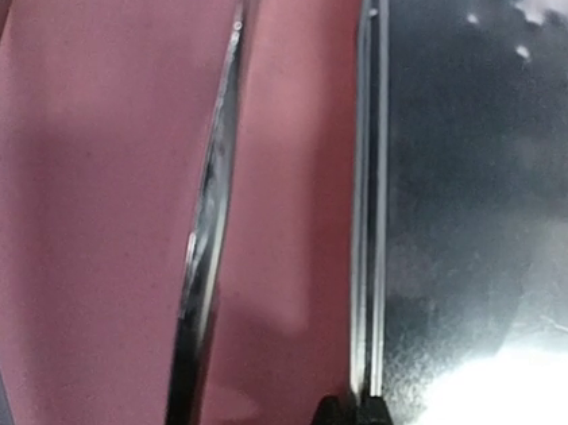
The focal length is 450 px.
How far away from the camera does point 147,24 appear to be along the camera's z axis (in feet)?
0.283

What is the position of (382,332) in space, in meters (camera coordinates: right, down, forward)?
(0.021, 0.026, 0.095)

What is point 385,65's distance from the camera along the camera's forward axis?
92 millimetres

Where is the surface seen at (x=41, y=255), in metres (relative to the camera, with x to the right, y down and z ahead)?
(-0.052, 0.010, 0.089)

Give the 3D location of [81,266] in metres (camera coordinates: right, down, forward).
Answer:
(-0.043, 0.012, 0.090)

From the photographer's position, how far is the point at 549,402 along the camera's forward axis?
96mm

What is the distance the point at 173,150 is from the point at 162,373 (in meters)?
0.047

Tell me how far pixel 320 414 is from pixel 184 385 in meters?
0.030

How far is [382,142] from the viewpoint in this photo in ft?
0.304

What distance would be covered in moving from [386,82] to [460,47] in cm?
2.0

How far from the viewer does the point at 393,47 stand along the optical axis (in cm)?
9.1

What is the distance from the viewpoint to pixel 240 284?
93 millimetres

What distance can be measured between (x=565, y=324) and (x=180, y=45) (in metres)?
0.111

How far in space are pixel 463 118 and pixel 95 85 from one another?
0.261 feet

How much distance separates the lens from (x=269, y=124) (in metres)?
0.091

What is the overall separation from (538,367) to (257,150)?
0.085m

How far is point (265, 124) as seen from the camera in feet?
0.297

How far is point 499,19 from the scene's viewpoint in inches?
3.61
